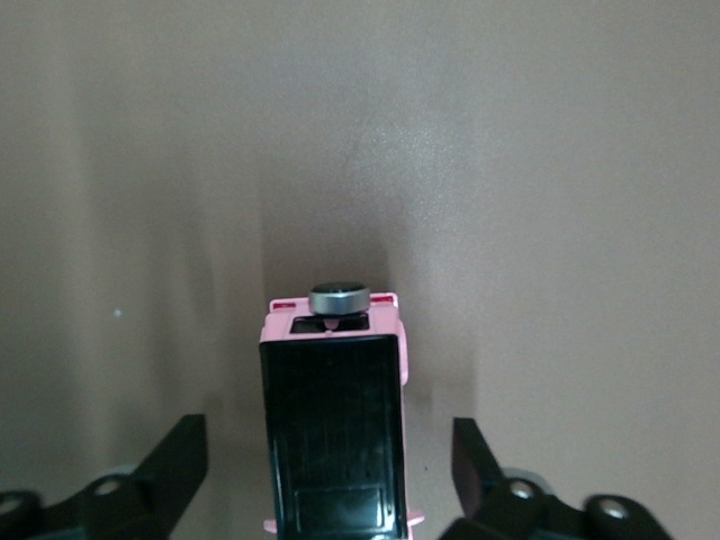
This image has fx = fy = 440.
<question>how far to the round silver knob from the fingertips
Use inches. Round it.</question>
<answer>About 2 in straight-line.</answer>
